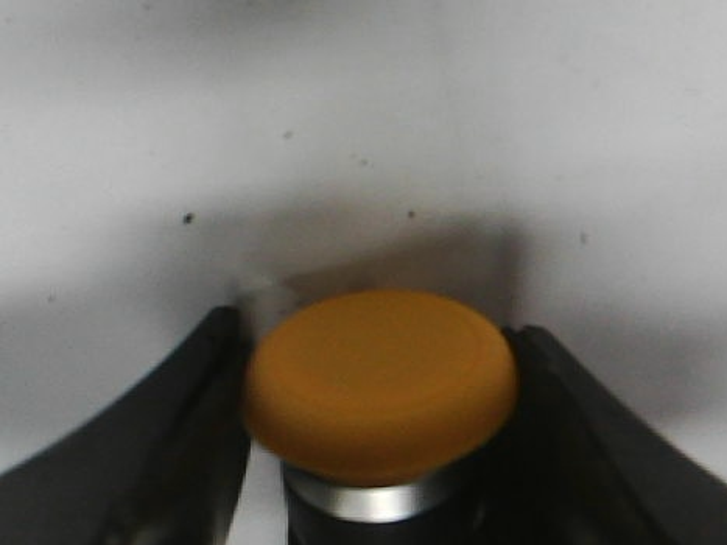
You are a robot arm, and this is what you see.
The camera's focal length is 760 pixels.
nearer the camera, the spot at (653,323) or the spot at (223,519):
the spot at (223,519)
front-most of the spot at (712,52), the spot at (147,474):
the spot at (147,474)
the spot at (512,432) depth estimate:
11.2 centimetres
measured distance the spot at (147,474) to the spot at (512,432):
5.5 centimetres
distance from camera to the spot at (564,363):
10.6 centimetres
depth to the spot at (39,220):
11.3 centimetres
